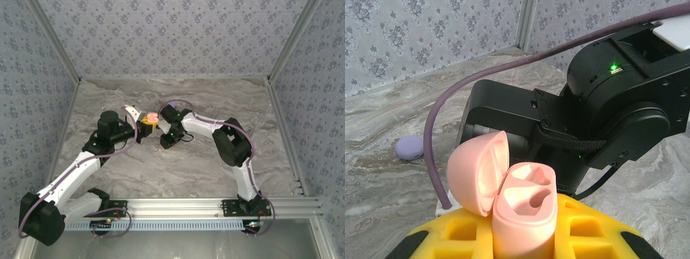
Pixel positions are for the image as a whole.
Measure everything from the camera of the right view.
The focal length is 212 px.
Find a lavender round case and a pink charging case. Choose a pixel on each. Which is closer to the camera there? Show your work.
Lavender round case: at (410, 147), depth: about 37.0 cm
Pink charging case: at (523, 210), depth: about 7.3 cm
Comparison: 7.3 < 37.0
Answer: pink charging case
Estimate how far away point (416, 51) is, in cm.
55.2
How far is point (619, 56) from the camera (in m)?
0.14
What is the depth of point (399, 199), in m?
0.32
